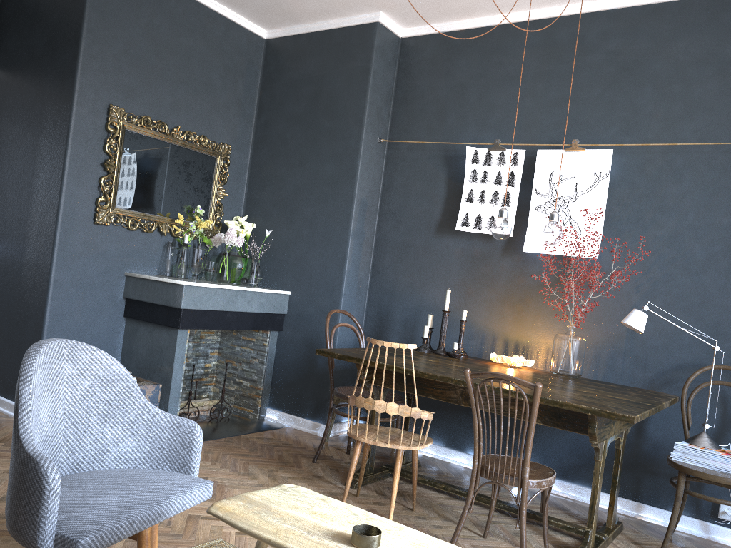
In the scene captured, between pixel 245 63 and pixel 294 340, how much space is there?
2.19 meters

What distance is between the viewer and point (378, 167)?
465cm

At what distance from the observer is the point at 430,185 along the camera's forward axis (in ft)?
14.7

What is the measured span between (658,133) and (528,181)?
79cm

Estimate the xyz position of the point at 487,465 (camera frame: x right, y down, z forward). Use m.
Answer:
(0.52, 0.77, 2.69)

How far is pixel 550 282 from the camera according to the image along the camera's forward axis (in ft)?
11.6

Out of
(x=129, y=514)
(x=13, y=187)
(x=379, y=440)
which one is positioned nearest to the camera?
(x=129, y=514)

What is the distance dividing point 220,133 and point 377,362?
256cm

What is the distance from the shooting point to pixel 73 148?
3.88 meters

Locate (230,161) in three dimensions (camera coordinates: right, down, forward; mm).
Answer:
(-1048, -954, 4929)

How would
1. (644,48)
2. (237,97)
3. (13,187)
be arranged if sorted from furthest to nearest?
1. (237,97)
2. (13,187)
3. (644,48)

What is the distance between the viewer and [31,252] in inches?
157

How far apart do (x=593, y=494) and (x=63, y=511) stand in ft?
7.20

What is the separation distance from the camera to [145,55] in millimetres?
4226

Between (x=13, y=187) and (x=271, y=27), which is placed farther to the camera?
(x=271, y=27)

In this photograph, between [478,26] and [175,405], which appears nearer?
[175,405]

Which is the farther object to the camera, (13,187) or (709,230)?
(13,187)

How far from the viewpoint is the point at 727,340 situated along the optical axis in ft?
11.1

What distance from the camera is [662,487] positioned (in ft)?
11.5

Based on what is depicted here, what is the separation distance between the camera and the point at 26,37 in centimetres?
425

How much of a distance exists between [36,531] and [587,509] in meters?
2.97

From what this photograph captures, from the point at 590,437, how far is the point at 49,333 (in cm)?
315

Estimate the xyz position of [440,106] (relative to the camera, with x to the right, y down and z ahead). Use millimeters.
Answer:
(532, -1253, 4469)
